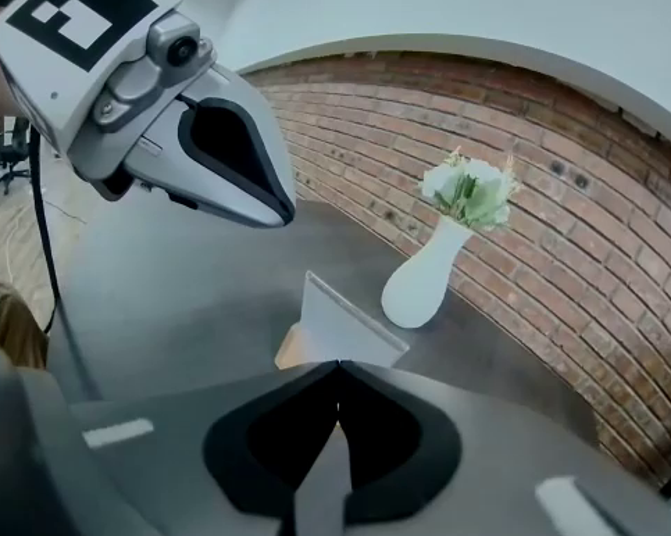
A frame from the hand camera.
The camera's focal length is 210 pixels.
(1) What's the range from the camera to pixel 375,154 (centimeters)? Reply in plain English.
Solution: 71.8 cm from the camera.
(2) What's the range from the camera to pixel 318,268 (centimeters)? Reply in plain English.
Solution: 43.7 cm from the camera.
(3) What's the range from the camera to pixel 377,206 (centimeters)? Reply in plain English.
Solution: 74.5 cm from the camera.
(4) What's the range from the camera to pixel 228,195 (centimeters)? Reply in plain English.
Solution: 11.2 cm from the camera.
(5) What's the range from the camera to pixel 452,368 (centimeters)? Reply in plain English.
Solution: 31.2 cm from the camera.
(6) What's the range from the camera to pixel 514,400 (centimeters)? Reply in plain English.
Solution: 27.4 cm from the camera.
(7) depth from camera for pixel 296,270
Answer in centimeters. Reply in plain English.
Solution: It's roughly 40.8 cm from the lens.
(8) how far apart pixel 228,195 and pixel 318,268
Answer in centimeters. Reply in plain English.
Solution: Straight line: 32.9 cm.
